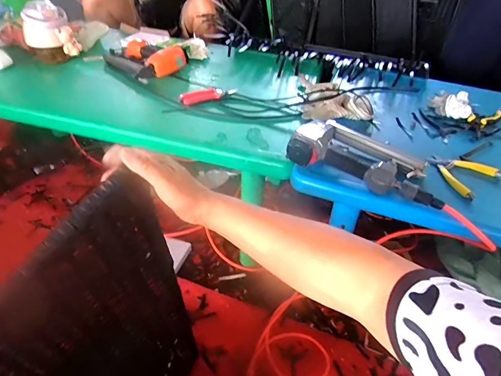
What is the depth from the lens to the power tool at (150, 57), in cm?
97.6
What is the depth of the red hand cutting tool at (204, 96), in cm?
85.9
